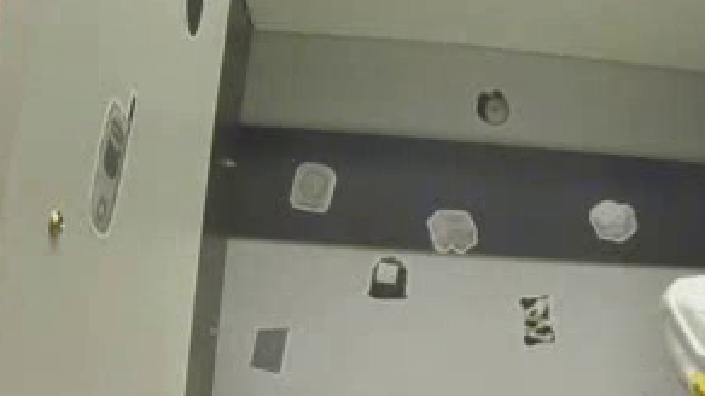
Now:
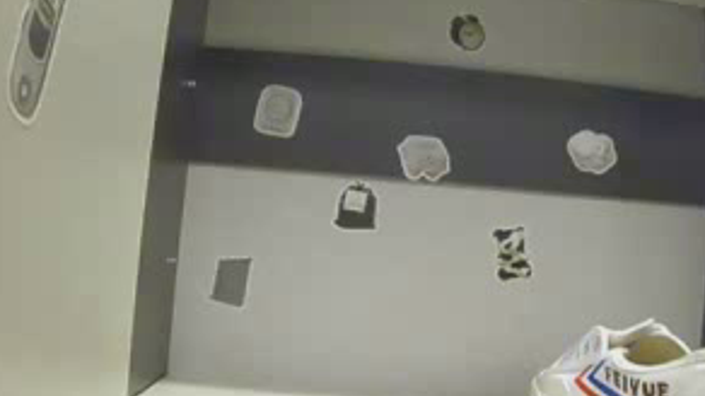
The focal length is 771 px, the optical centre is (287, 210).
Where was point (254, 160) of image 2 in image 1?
[290, 235]
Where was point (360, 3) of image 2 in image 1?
[390, 80]
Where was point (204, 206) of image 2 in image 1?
[243, 279]
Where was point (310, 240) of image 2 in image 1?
[344, 310]
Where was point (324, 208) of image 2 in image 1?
[358, 280]
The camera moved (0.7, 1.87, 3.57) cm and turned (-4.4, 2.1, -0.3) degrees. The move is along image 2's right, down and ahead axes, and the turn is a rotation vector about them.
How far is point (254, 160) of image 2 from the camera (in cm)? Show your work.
Same point in image 1: (290, 235)
Lens distortion: too large to triangulate
Estimated depth ≈ 71.6 cm
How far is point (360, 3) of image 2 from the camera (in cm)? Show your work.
Same point in image 1: (390, 80)
Lens distortion: too large to triangulate
Estimated depth ≈ 71.8 cm
